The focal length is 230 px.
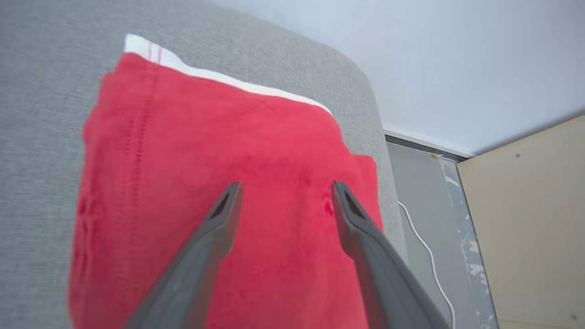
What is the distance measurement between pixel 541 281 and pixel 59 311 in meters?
1.056

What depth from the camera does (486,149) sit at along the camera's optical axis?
801mm

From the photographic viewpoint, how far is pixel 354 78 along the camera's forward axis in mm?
333

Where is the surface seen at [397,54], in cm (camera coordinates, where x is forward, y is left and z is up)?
(46.4, -21.8, 26.5)

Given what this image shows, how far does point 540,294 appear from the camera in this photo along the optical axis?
0.639 m

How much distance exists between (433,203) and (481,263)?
0.278m

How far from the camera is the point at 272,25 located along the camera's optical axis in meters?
0.293

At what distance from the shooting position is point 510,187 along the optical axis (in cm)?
74.5

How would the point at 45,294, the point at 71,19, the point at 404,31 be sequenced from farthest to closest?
the point at 404,31
the point at 71,19
the point at 45,294

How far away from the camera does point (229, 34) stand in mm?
247

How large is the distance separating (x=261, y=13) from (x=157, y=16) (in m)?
0.236

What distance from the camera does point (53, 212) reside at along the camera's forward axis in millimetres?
129

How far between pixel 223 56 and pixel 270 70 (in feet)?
0.170

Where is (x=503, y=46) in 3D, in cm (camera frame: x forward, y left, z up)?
(44.0, -43.4, 27.6)

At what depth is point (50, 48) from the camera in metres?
0.159

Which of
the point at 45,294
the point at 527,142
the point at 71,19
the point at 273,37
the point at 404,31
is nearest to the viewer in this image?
the point at 45,294

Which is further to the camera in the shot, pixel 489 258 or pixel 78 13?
pixel 489 258

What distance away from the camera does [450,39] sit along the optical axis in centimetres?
43.5

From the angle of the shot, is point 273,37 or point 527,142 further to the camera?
point 527,142

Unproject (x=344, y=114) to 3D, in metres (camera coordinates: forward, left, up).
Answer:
(0.282, -0.065, 0.084)

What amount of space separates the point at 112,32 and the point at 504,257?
1100 millimetres

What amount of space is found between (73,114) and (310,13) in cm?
39.4

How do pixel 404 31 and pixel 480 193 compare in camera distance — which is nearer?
pixel 404 31
